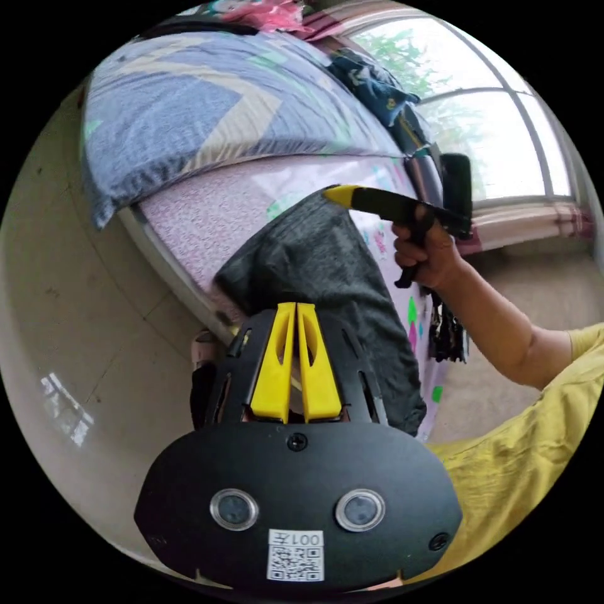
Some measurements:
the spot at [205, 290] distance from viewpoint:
20.1 cm
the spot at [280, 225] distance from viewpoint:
27.2 cm
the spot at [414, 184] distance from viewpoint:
116.9 cm
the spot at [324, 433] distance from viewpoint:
5.0 cm
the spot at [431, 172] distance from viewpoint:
101.6 cm
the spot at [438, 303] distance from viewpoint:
92.3 cm
